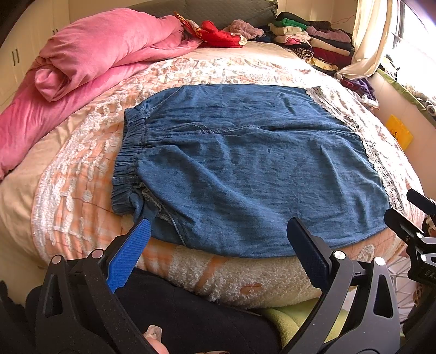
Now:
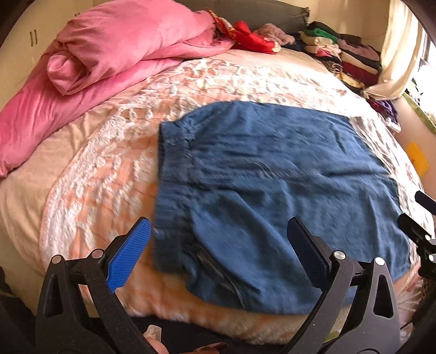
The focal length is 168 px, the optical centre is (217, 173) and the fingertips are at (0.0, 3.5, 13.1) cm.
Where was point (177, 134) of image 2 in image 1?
[137, 116]
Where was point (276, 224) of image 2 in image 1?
[212, 168]
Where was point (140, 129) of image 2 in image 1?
[112, 119]
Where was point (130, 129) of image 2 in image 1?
[104, 121]
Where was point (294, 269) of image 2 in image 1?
[229, 203]
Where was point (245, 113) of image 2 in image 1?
[193, 93]
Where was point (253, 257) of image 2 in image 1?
[186, 190]
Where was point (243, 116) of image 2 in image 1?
[190, 95]
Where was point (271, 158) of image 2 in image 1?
[210, 121]
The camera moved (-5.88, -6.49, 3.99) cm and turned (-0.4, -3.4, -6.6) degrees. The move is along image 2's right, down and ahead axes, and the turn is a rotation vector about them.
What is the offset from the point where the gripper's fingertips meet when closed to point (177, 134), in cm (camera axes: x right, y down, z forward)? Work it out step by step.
Match in image 1: (137, 116)
Lens distortion: too large to triangulate
Depth by eye ~ 23.3 cm
Right of the camera ~ -5.7 cm
Down from the camera ~ -5.6 cm
From the fingertips = (right, down, depth) - fingertips = (-5.7, -5.6, 23.3) - (0.0, 3.5, 13.1) = (-5.7, -9.1, 10.2) cm
If I closed now, would that point be between the fingertips? no
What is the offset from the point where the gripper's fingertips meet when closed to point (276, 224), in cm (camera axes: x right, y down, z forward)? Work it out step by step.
Match in image 1: (212, 168)
Lens distortion: too large to triangulate
Depth by eye ~ 16.8 cm
Right of the camera ~ 6.4 cm
Down from the camera ~ 5.5 cm
From the fingertips = (right, down, depth) - fingertips = (6.4, 5.5, 16.8) - (0.0, 3.5, 13.1) = (6.4, 2.0, 3.7) cm
If I closed now, would that point be between the fingertips? no
